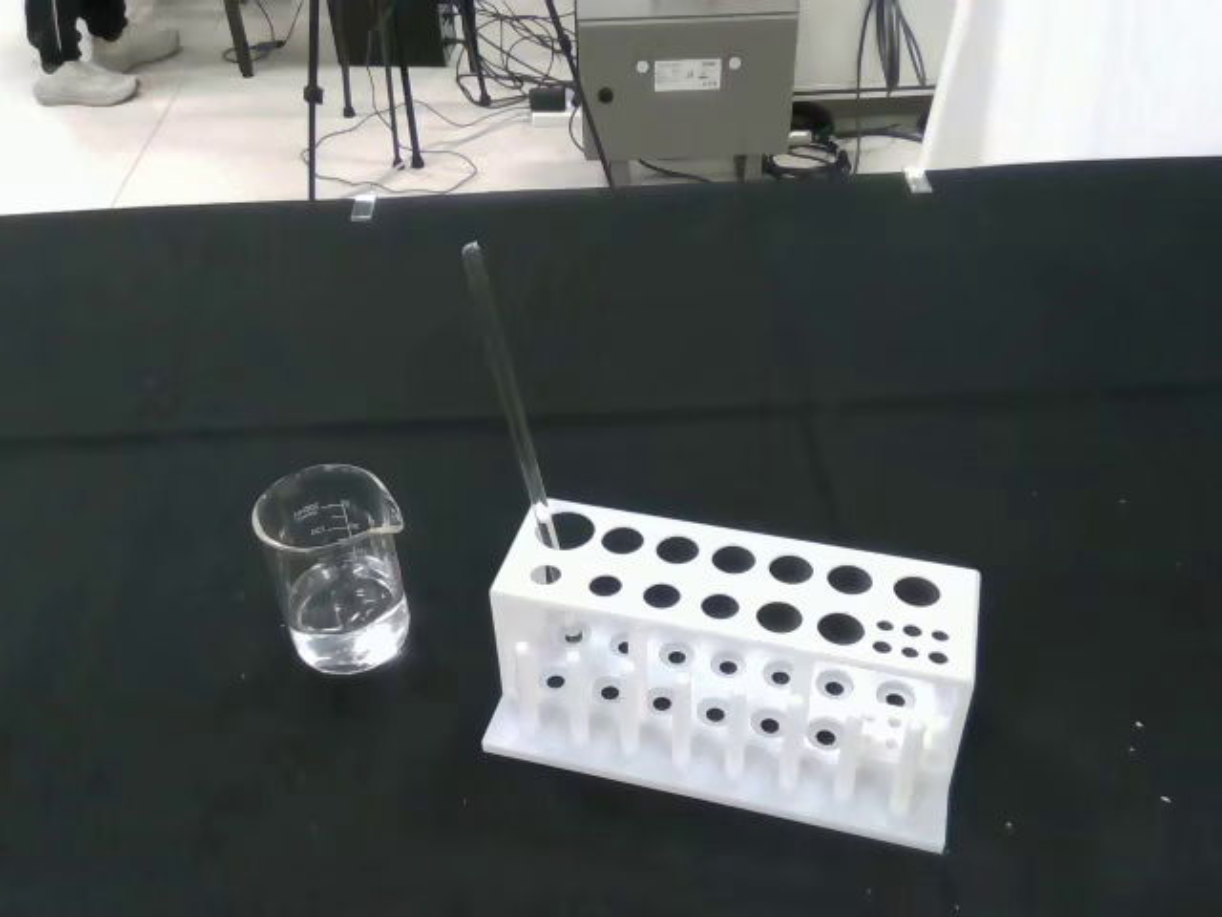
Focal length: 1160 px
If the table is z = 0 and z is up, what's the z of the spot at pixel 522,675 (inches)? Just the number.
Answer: 1.1
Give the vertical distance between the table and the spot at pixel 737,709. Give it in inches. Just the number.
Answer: 1.5
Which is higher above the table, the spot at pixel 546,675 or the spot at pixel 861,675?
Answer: spot at pixel 861,675
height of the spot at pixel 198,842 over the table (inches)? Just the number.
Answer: 0.0
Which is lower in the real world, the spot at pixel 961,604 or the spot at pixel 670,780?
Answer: spot at pixel 670,780
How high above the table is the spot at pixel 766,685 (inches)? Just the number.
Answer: 2.3
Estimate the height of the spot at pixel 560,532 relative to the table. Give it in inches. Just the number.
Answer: 3.1
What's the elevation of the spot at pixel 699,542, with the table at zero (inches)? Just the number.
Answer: 3.5
